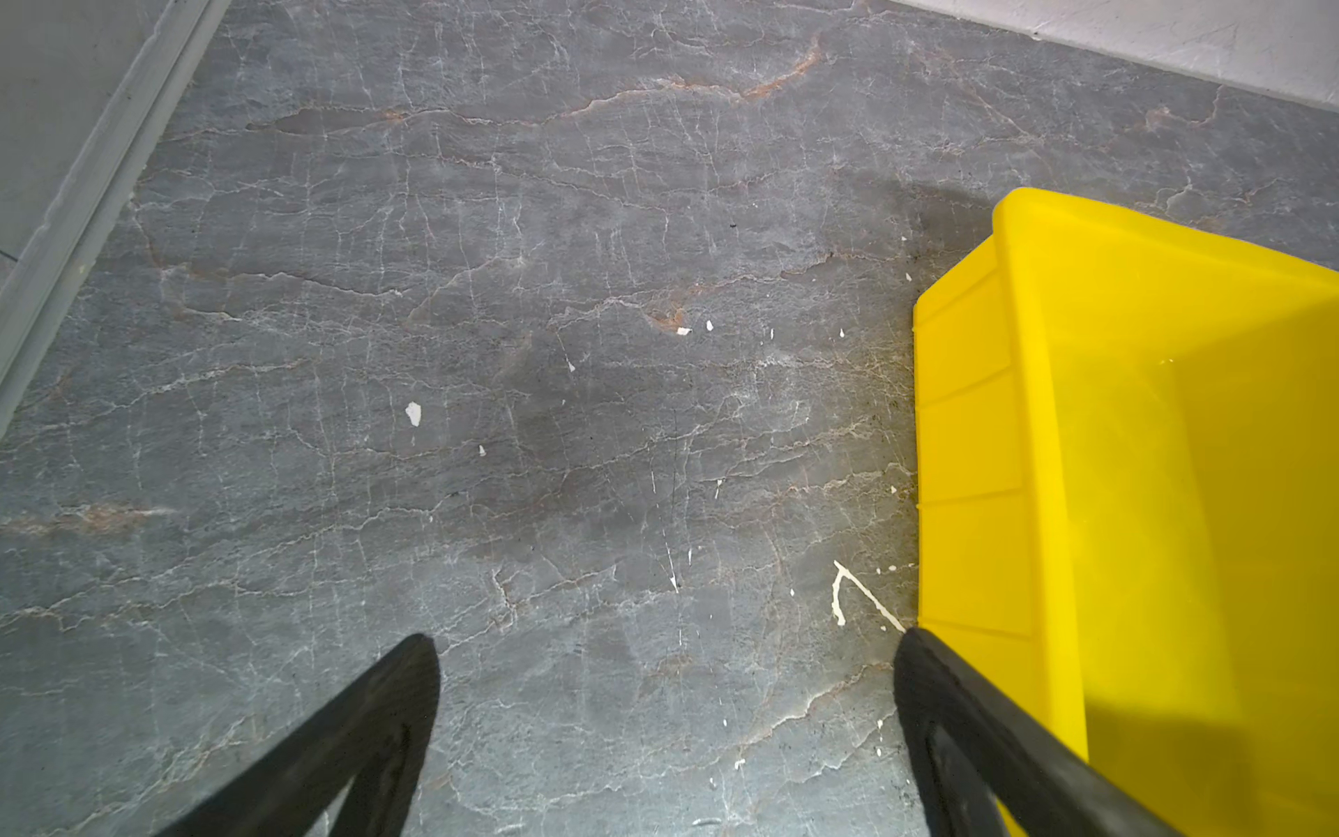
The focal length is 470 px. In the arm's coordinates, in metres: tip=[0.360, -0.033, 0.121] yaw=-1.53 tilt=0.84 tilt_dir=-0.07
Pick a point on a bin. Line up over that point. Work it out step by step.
Bin: at (1127, 347)
Going straight down, the gripper lands at: (631, 633)
Gap right in the picture ≈ 0.277 m
Gap up in the picture ≈ 0.133 m
Picture right, in the arm's axes = (cos(yaw), sin(yaw)) = (cos(-1.53), sin(-1.53)) = (0.041, -0.999)
Picture up, in the arm's axes = (-sin(yaw), cos(yaw)) = (0.999, 0.041)
Move = gap right × picture right + gap up × picture up = 0.277 × (0.041, -0.999) + 0.133 × (0.999, 0.041) = (0.144, -0.271) m
Target = tip + move = (0.360, -0.033) + (0.144, -0.271) = (0.504, -0.304) m
Length of the move = √(0.144² + (-0.271)²) = 0.307 m
Lined up already (within 0.02 m)? 0.307 ≥ 0.02, so no
